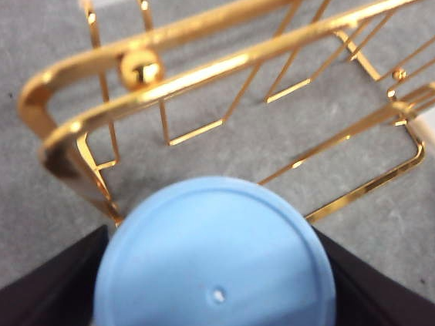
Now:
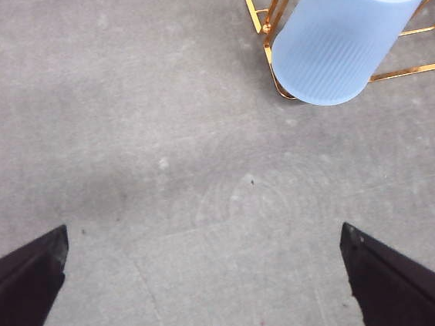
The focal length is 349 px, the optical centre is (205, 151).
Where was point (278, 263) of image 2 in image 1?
out of view
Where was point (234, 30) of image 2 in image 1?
[68, 205]
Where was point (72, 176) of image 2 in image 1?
out of view
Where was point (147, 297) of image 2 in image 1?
out of view
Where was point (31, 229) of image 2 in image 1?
out of view
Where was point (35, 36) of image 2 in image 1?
out of view
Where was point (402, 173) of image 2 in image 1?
out of view
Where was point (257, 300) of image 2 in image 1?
out of view
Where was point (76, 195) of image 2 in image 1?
out of view
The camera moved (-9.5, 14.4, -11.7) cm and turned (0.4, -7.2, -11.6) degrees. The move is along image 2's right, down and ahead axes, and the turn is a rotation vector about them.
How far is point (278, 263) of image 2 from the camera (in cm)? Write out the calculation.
Same point in image 1: out of view, so can't triangulate
Depth by eye ≈ 29.0 cm
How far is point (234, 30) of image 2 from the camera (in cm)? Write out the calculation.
Same point in image 1: (68, 205)
Lens distortion: small
With the camera's turn undone = (68, 205) rotated by (-0.4, 7.2, 11.6) degrees = (108, 182)
Disparity in y = 182 - 30 = 152 px
Pixels from centre = 182 - 151 = 31 px
Depth = (focal length × move down - pixels from centre × move ahead) / disparity = (349 × 14.4 - 31 × (-11.7)) / 152 = (5025.6 - (-362.7)) / 152 = 5388.3 / 152 = 35.4 cm
